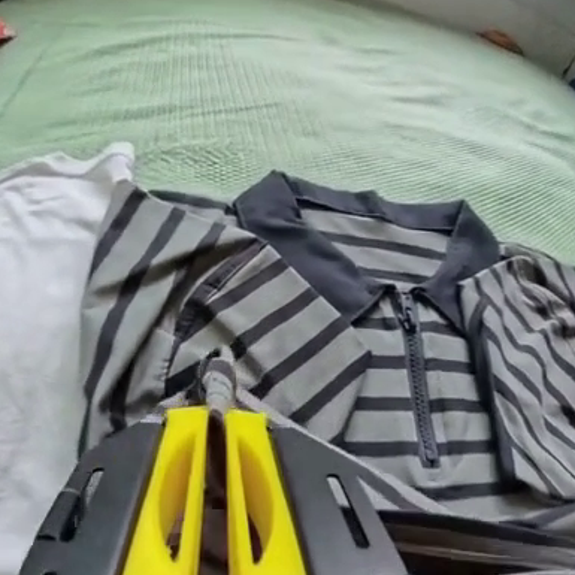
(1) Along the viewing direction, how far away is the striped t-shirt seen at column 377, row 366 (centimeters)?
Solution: Maybe 36.3 cm.
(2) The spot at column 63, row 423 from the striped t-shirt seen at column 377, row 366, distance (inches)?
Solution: Roughly 10.3 in.
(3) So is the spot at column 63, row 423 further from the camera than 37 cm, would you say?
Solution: No
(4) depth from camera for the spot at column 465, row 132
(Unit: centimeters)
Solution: It's 71.6 cm away.
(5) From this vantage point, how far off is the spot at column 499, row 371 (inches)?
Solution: Roughly 15.2 in from the viewpoint.
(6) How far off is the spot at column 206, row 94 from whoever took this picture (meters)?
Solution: About 0.602 m.
